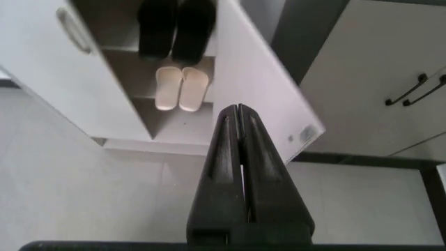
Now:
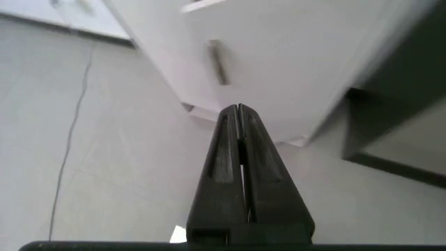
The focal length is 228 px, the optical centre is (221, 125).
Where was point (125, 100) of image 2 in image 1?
[17, 147]
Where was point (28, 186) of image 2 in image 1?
out of view
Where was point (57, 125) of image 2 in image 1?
out of view
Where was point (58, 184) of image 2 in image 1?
out of view
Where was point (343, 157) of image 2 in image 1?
hidden
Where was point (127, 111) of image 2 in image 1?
[22, 159]
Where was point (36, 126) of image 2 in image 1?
out of view
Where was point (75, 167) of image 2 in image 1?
out of view
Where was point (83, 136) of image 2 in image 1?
out of view
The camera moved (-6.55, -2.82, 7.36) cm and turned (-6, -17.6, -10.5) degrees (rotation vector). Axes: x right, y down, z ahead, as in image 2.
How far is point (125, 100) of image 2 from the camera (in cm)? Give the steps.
Match in image 1: (17, 147)
Lens distortion: small
With the camera's turn undone = (17, 147) rotated by (6, 17.6, 10.5) degrees = (119, 96)
Disparity in x = 119 − 125 = -6 px, too small to triangulate
Depth ≈ 123.0 cm
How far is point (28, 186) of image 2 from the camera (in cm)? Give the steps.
Match in image 1: out of view, so can't triangulate
Depth ≈ 118.7 cm
